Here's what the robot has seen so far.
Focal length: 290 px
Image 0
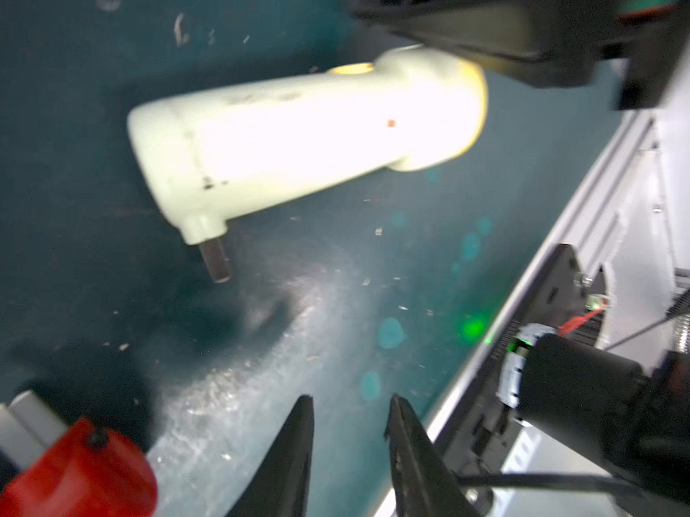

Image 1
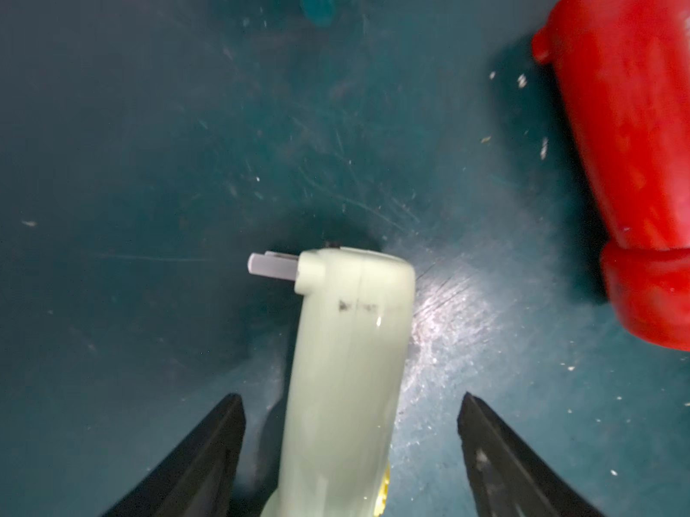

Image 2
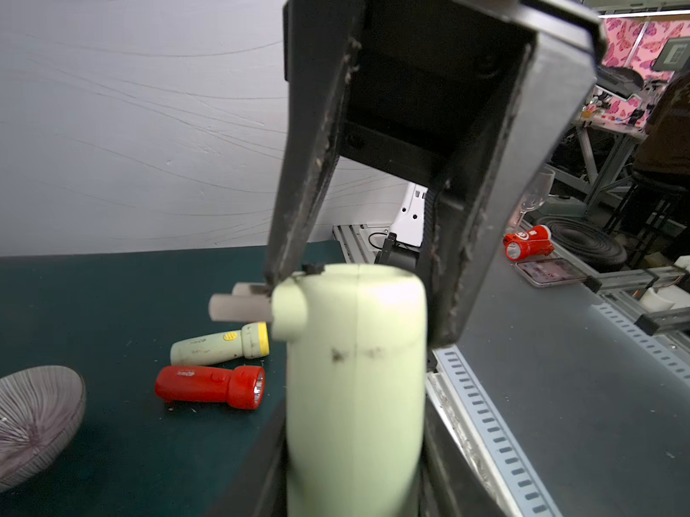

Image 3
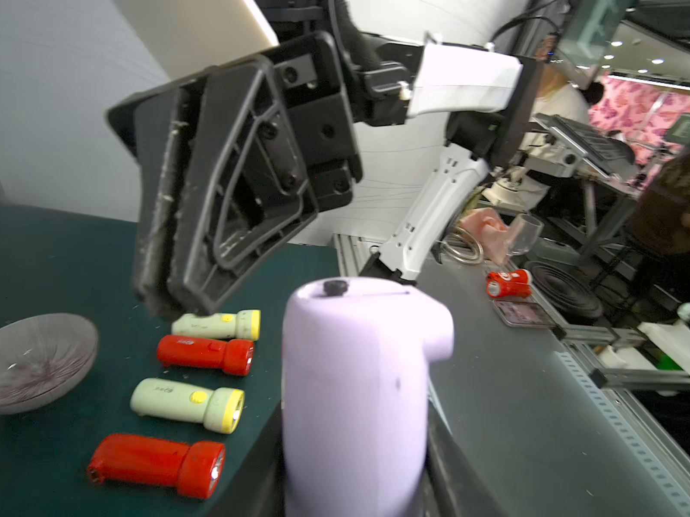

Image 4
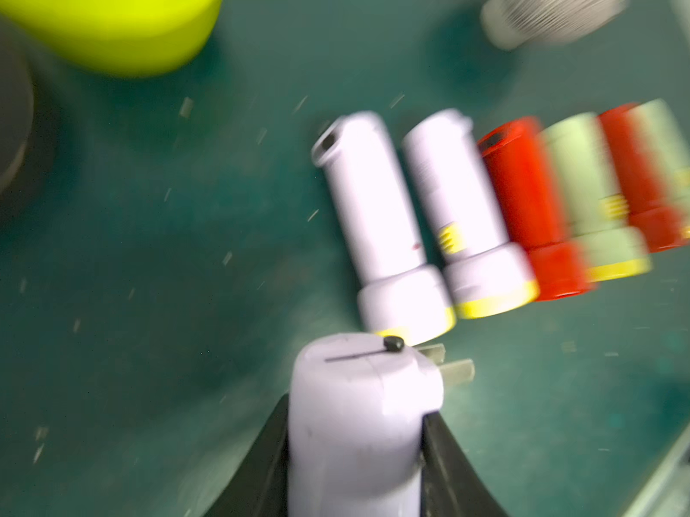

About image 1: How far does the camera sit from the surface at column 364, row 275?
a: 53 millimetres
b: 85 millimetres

b

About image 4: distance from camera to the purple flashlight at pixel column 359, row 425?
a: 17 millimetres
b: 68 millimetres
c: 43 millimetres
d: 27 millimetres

b

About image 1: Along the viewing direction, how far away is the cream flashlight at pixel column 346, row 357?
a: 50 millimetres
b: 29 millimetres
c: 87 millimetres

c

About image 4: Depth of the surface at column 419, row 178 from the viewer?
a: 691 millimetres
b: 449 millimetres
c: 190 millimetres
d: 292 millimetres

c

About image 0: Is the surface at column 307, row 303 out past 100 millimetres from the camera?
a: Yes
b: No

a

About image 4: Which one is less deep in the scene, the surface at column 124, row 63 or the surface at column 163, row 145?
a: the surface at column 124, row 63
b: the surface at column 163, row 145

a

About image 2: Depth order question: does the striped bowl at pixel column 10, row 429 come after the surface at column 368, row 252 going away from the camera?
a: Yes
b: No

b

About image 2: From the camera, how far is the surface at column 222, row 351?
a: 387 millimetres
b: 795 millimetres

a

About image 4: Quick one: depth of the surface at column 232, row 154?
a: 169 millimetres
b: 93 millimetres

a

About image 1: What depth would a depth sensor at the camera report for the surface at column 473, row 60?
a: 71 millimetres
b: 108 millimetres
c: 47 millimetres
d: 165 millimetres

b

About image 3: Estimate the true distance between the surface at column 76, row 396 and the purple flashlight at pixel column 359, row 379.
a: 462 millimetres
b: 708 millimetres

a

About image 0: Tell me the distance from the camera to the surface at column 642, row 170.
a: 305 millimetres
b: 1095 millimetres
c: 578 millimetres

a

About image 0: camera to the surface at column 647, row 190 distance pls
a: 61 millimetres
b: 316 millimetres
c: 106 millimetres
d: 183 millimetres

b

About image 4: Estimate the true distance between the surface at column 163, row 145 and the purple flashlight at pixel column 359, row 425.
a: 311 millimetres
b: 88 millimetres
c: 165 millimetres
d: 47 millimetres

c

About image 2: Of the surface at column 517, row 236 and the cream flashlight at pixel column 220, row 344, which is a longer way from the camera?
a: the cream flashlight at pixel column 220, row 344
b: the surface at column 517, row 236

b

